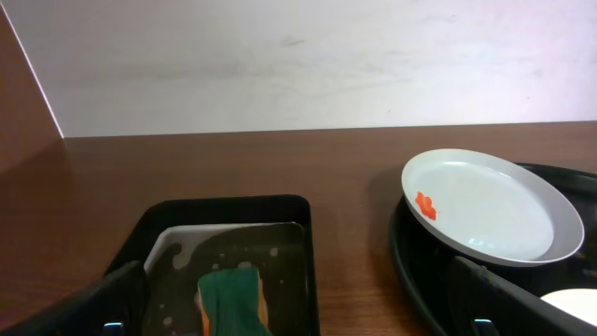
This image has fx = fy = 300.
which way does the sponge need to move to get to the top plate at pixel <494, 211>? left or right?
right
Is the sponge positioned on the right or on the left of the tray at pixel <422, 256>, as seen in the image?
left
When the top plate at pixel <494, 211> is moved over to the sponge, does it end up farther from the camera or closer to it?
closer
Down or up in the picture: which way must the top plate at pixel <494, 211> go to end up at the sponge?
down
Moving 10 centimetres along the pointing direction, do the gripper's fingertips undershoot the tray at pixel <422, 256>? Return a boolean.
true
